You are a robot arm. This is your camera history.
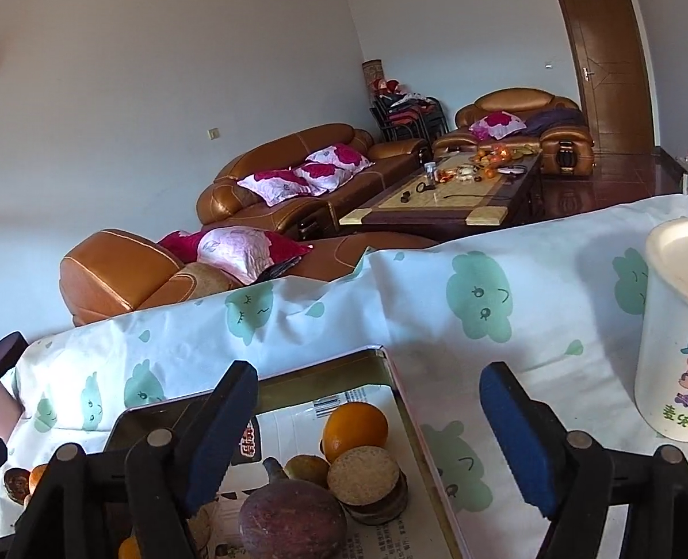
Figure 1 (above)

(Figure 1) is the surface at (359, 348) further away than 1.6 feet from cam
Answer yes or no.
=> no
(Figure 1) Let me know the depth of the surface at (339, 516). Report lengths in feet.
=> 0.4 feet
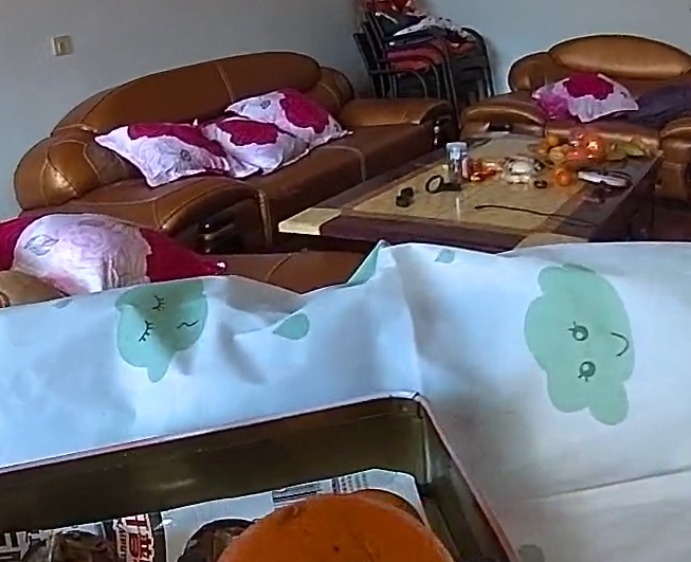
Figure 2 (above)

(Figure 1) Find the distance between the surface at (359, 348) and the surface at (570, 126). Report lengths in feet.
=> 10.8 feet
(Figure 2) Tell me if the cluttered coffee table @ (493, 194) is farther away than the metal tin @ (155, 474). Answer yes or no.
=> yes
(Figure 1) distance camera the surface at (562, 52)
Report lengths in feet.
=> 8.9 feet
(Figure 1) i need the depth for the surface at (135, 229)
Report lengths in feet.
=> 7.2 feet
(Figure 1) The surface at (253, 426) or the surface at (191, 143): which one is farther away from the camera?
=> the surface at (191, 143)
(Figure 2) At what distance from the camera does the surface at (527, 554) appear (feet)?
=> 0.6 feet
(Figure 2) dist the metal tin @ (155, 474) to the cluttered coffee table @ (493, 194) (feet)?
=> 5.3 feet
